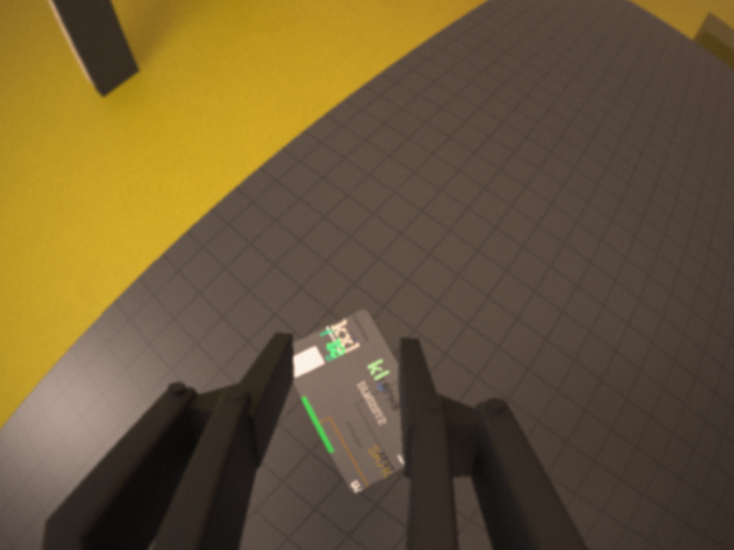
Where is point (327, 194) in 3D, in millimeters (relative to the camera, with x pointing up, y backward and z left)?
(51, -271, 25)

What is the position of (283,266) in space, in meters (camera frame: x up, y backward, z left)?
(0.005, -0.250, 0.049)

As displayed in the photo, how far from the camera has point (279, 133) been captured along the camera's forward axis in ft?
4.453

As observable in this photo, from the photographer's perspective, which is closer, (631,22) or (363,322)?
(363,322)

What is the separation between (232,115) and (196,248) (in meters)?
1.313

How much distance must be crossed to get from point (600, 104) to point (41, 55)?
2.538m

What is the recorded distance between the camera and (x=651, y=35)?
382mm

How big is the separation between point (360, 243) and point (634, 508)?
232mm

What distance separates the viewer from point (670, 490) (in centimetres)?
19.3

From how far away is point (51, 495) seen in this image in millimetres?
186

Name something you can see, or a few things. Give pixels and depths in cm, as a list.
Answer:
- card (352,398): 22.0 cm

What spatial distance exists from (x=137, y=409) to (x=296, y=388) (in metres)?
0.094

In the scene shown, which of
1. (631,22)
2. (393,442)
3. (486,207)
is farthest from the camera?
(631,22)

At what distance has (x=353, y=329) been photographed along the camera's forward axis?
0.235 meters

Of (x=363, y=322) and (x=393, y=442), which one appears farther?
(x=363, y=322)

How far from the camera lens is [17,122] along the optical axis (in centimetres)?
140.8

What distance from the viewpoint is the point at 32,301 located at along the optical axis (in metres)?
1.087

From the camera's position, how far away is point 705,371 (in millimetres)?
223
